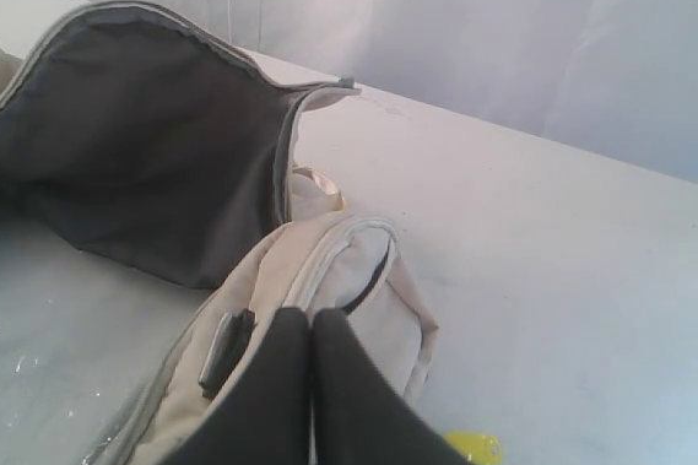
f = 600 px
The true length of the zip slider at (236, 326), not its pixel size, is 1.9in.
